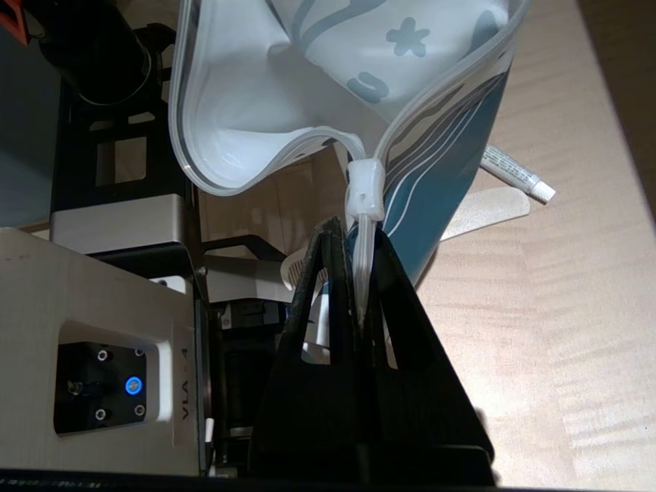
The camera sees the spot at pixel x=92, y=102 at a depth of 472 mm.
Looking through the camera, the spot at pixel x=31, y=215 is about 1204 mm away.
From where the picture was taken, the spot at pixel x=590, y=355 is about 256 mm away.
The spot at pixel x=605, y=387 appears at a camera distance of 250 mm.
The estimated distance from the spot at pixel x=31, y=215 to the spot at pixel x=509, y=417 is 1357 mm.
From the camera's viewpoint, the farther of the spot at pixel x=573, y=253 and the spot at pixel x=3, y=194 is the spot at pixel x=3, y=194.
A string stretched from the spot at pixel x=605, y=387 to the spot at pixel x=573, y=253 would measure 78 mm.
